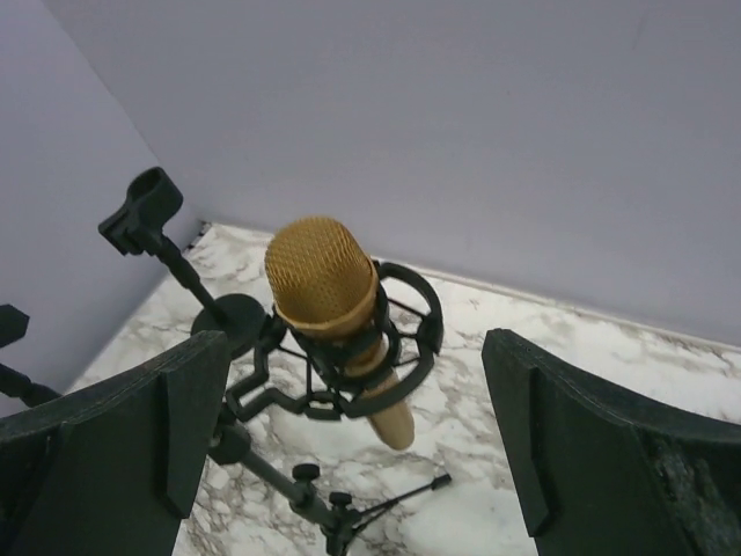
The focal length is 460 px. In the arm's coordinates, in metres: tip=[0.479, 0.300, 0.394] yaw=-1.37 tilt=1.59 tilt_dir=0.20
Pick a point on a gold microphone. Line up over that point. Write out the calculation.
Gold microphone: at (322, 278)
Where the gripper would land: below the image
Gap right in the image ≈ -0.018 m
Gap up in the image ≈ 0.041 m
Image right, in the arm's axes = (cos(yaw), sin(yaw)) = (cos(-1.37), sin(-1.37)) = (0.199, -0.980)
Image up, in the arm's axes = (-sin(yaw), cos(yaw)) = (0.980, 0.199)
Move = gap right × image right + gap up × image up = -0.018 × (0.199, -0.980) + 0.041 × (0.980, 0.199) = (0.037, 0.026) m
New position = tip + move = (0.479, 0.300) + (0.037, 0.026) = (0.516, 0.326) m
Distance to move = √(0.037² + 0.026²) = 0.045 m
Lined up already (within 0.02 m)? 0.045 ≥ 0.02, so no
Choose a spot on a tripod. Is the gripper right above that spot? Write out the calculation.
Tripod: at (340, 521)
Where the gripper would land: below the image
Gap right in the image ≈ -0.084 m
Gap up in the image ≈ 0.018 m
Image right, in the arm's axes = (cos(yaw), sin(yaw)) = (cos(-1.37), sin(-1.37)) = (0.199, -0.980)
Image up, in the arm's axes = (-sin(yaw), cos(yaw)) = (0.980, 0.199)
Move = gap right × image right + gap up × image up = -0.084 × (0.199, -0.980) + 0.018 × (0.980, 0.199) = (0.001, 0.086) m
New position = tip + move = (0.479, 0.300) + (0.001, 0.086) = (0.480, 0.386) m
Distance to move = √(0.001² + 0.086²) = 0.086 m
Lined up (within 0.02 m)? 0.086 ≥ 0.02, so no
